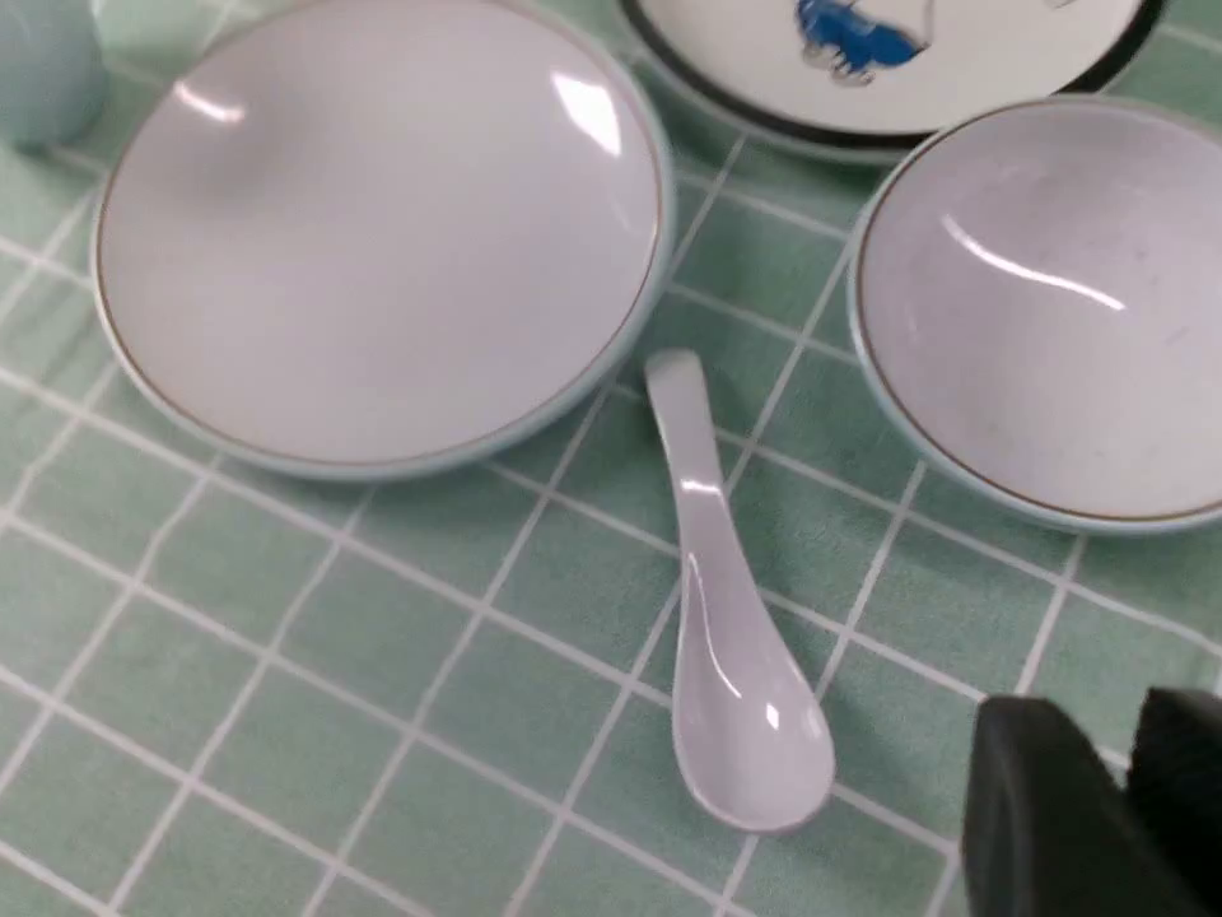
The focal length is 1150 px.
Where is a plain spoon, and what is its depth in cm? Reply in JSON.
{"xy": [750, 724], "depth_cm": 30.2}
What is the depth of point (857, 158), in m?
0.357
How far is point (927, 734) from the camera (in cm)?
31.4
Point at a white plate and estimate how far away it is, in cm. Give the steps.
Pixel: (388, 201)
Edge pixels: (98, 238), (670, 238)
Size in the image = 670 − 98 = 572 px
Physical size ≈ 18.0 cm
Depth = focal length × physical size / size in the image = 1150 × 18.0 / 572 = 36.2 cm
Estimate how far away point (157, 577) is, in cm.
34.2
